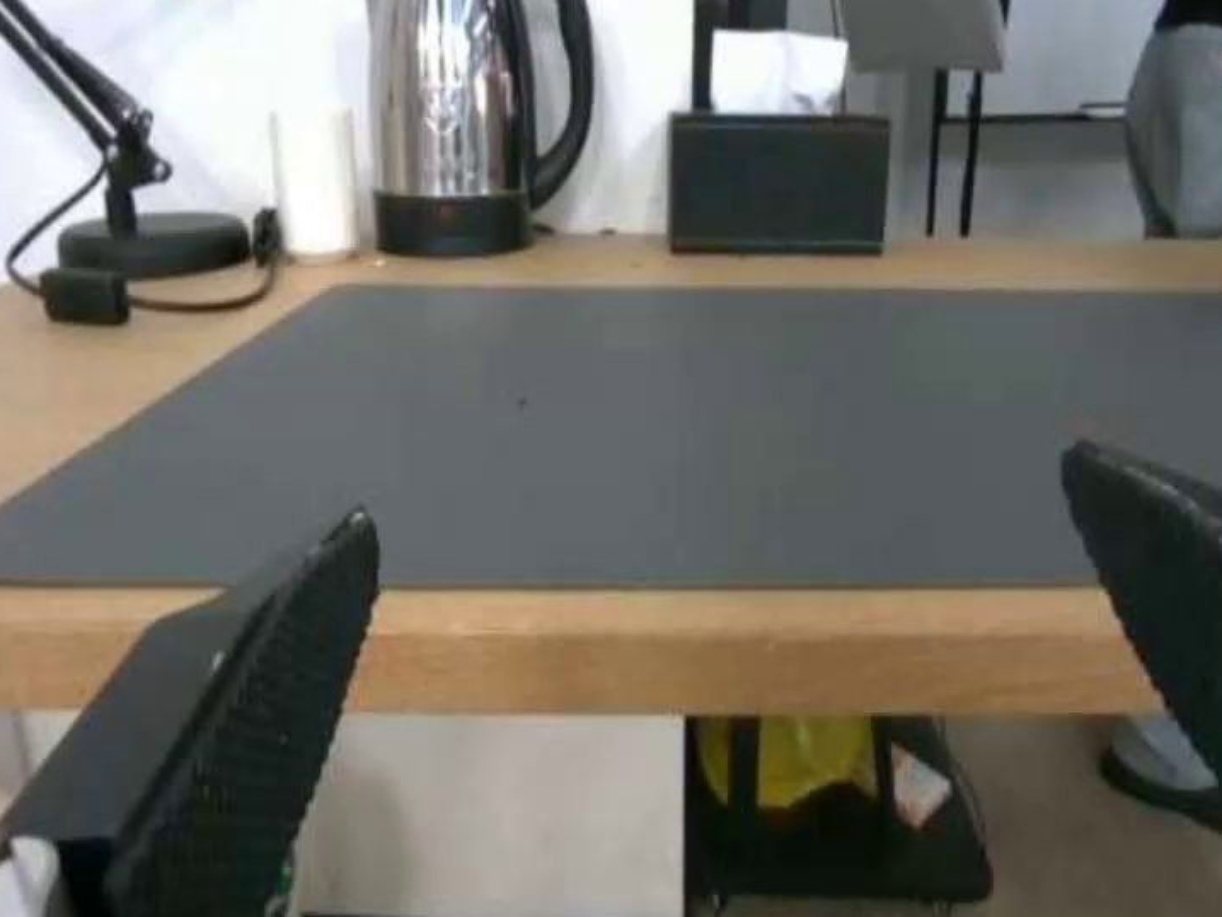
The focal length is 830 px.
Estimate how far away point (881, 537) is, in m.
0.275
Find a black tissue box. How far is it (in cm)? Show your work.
Location: (762, 184)
Edge pixels: (670, 182), (887, 186)
Size in pixels = √((887 − 670)² + (186 − 182)²) = 217 px
True size ≈ 19.7 cm
Depth = focal length × true size / size in pixels = 830 × 19.7 / 217 = 75.4 cm
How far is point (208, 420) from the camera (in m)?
0.375
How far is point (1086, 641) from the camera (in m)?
0.228
